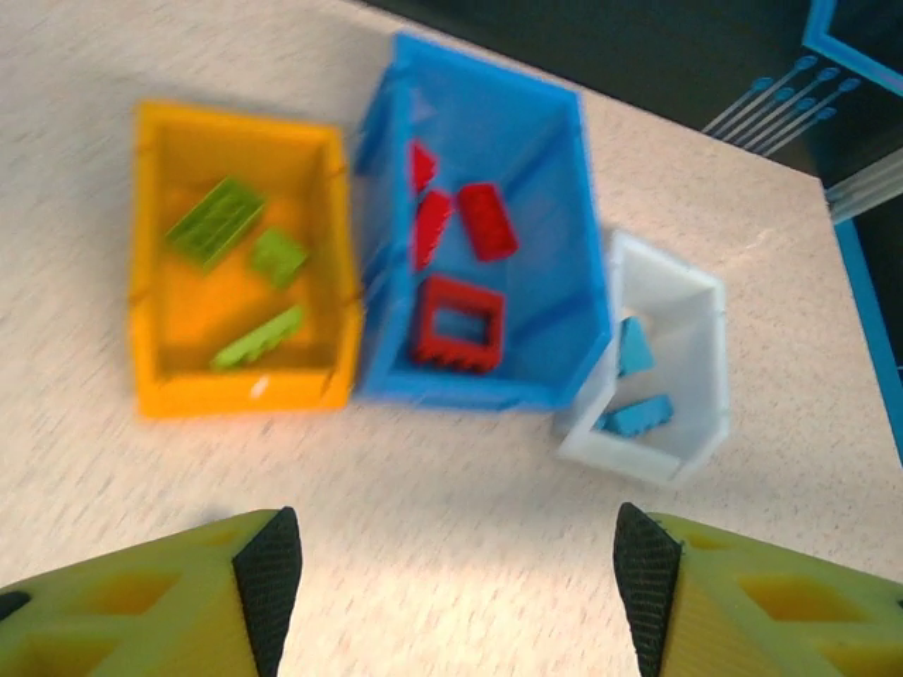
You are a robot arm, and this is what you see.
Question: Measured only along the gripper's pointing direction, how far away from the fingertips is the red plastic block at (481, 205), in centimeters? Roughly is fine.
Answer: Roughly 40 cm

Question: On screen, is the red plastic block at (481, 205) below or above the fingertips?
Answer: Above

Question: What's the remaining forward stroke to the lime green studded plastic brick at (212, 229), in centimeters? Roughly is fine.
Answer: Roughly 29 cm

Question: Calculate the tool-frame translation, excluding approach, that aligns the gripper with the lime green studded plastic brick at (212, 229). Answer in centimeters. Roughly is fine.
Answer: 17 cm left, 3 cm down

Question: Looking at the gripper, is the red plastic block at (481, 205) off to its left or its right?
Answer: Right

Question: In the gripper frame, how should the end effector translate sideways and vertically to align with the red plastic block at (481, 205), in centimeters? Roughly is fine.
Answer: 2 cm right, 4 cm down

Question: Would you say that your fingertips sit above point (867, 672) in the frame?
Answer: Yes

